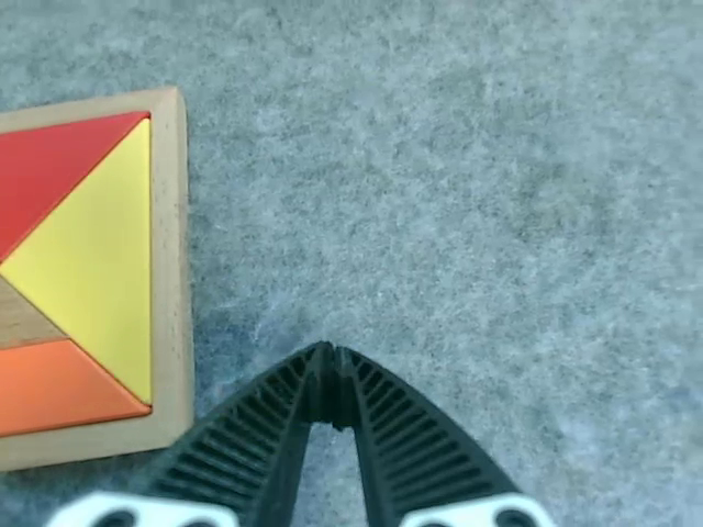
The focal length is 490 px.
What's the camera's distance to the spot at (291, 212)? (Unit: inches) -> 6.5in
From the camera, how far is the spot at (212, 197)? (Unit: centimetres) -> 16.9cm
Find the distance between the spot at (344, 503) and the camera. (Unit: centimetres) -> 13.8cm
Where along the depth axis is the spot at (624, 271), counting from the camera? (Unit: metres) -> 0.155m
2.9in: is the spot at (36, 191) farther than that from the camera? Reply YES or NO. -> YES
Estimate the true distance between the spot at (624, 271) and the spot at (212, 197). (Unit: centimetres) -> 13.6cm
